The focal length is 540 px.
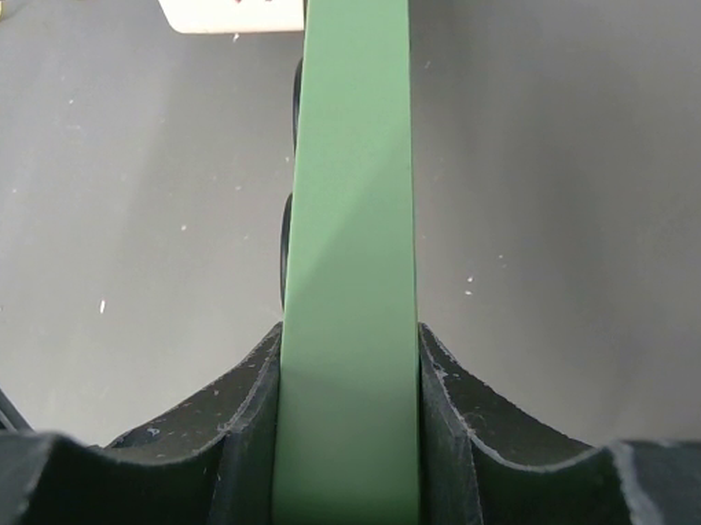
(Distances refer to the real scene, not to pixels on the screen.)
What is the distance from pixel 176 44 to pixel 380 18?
0.687 ft

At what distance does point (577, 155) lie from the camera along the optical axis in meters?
0.189

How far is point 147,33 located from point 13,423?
0.302 meters

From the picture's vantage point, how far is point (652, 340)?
17.5 cm

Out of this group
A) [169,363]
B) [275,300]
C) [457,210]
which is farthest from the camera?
[169,363]

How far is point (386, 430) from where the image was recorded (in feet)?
0.340

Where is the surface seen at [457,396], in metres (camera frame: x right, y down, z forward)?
(0.019, 0.024, 0.097)

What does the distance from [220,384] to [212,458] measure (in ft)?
0.125

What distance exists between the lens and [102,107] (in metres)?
0.349

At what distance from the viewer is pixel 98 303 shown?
13.71 inches

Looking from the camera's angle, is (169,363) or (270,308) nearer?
(270,308)

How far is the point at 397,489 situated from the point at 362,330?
31 mm

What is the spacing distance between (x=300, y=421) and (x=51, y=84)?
0.378m

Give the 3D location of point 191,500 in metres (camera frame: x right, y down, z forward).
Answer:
(-0.017, 0.025, 0.057)

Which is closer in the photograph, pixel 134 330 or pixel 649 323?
pixel 649 323

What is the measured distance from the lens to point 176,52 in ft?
1.018

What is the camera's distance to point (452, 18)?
0.217 m

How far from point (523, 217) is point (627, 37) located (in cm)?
7.1

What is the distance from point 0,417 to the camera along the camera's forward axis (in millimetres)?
419

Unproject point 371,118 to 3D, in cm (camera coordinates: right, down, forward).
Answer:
(0.5, -3.4, 12.9)

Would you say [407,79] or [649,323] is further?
[649,323]

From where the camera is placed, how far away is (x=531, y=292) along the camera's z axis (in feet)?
0.649

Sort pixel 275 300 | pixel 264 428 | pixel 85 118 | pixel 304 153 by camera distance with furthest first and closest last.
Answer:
pixel 85 118 > pixel 275 300 > pixel 304 153 > pixel 264 428
